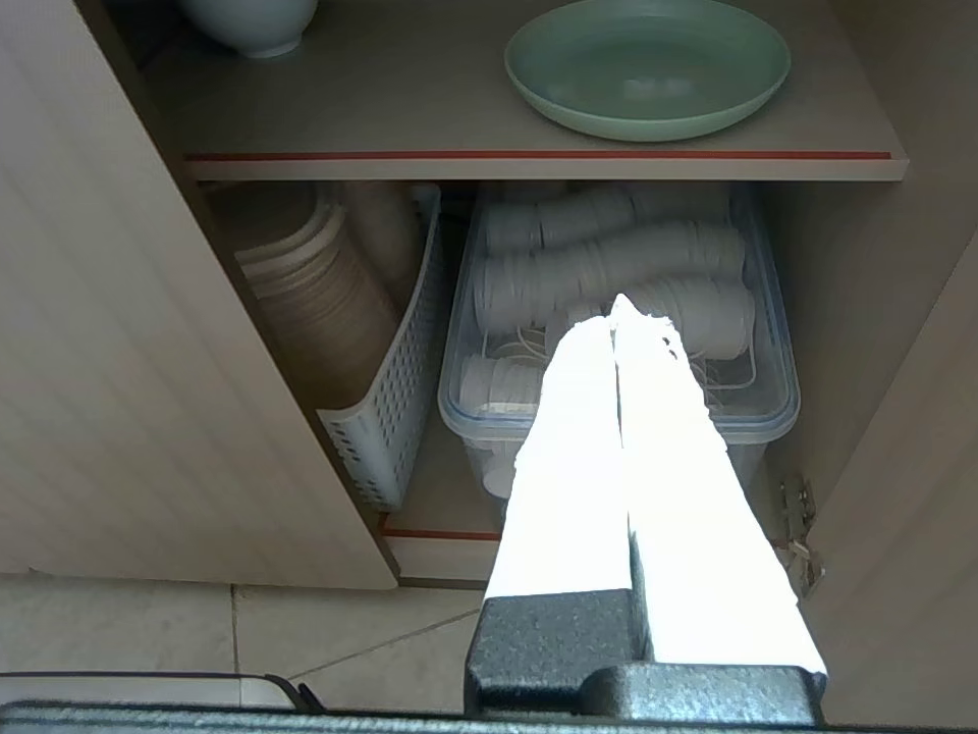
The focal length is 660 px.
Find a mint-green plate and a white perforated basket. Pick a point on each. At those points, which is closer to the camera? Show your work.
Mint-green plate: at (636, 69), depth ≈ 51.8 cm
White perforated basket: at (374, 429), depth ≈ 62.8 cm
Compare the depths: 51.8 < 62.8
Closer to the camera: mint-green plate
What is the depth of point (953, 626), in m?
0.382
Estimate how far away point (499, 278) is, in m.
0.667
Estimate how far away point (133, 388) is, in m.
0.451
